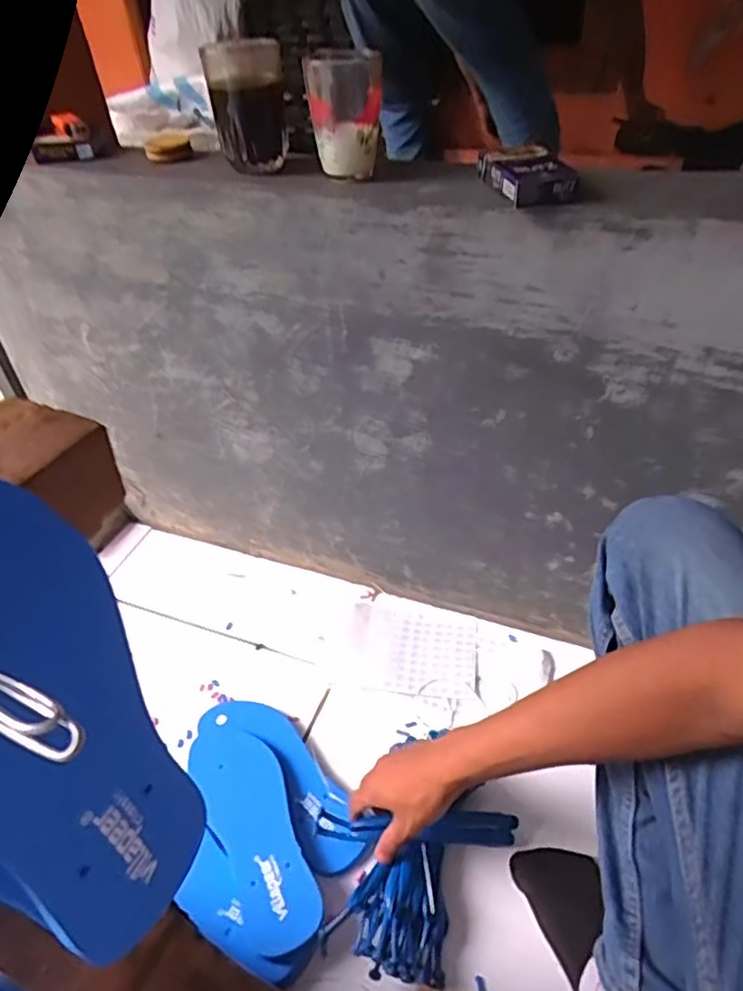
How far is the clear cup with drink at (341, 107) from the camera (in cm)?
58.1
